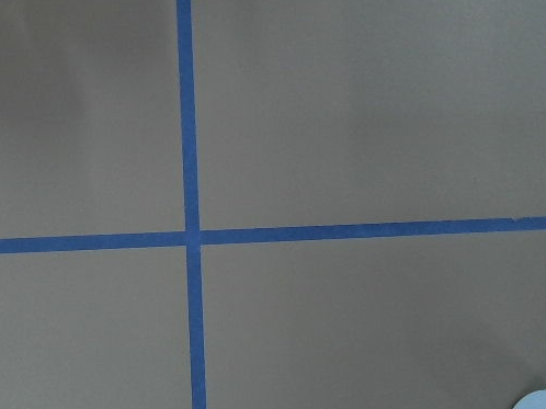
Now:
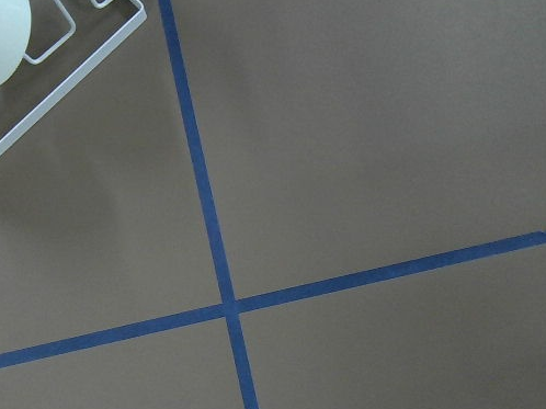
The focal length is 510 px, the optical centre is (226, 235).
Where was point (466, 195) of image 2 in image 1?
[452, 168]
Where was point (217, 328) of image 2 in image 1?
[175, 256]
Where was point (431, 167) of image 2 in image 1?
[425, 131]
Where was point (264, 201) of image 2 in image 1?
[250, 131]
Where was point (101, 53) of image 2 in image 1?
out of view
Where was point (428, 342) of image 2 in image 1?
[381, 305]
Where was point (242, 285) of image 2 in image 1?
[210, 216]
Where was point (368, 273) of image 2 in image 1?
[340, 228]
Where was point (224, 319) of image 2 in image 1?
[184, 248]
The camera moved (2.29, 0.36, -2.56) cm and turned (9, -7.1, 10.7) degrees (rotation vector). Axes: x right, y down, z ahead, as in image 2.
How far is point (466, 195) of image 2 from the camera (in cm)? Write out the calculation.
Match in image 1: (452, 168)
Lens distortion: small
With the camera's turn undone = (452, 168) rotated by (-9, 7.1, -10.7) degrees = (518, 198)
Disparity in x = 518 - 466 = 52 px
Pixels from centre = 518 - 226 = 292 px
Depth = (focal length × move right - pixels from centre × move ahead) / disparity = (510 × 2.29 - 292 × (-2.56)) / 52 = (1167.9 - (-747.52)) / 52 = 1915.42 / 52 = 36.8 cm
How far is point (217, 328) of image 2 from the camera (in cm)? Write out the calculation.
Match in image 1: (175, 256)
Lens distortion: small
With the camera's turn undone = (175, 256) rotated by (-9, 7.1, -10.7) degrees = (250, 340)
Disparity in x = 250 - 217 = 33 px
Pixels from centre = 250 - 226 = 24 px
Depth = (focal length × move right - pixels from centre × move ahead) / disparity = (510 × 2.29 - 24 × (-2.56)) / 33 = (1167.9 - (-61.44)) / 33 = 1229.34 / 33 = 37.3 cm
